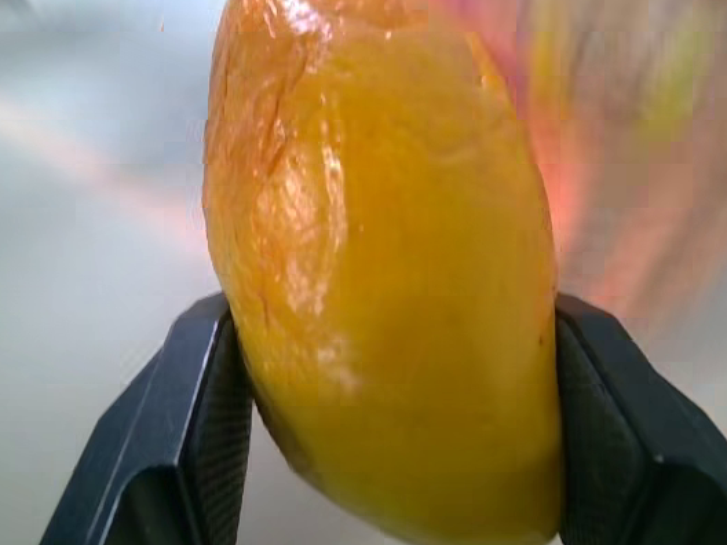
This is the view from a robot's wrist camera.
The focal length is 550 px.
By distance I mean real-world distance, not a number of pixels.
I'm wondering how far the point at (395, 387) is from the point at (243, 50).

0.05m

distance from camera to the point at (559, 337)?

0.08m

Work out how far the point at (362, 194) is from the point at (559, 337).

0.04m

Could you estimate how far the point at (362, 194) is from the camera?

0.06m

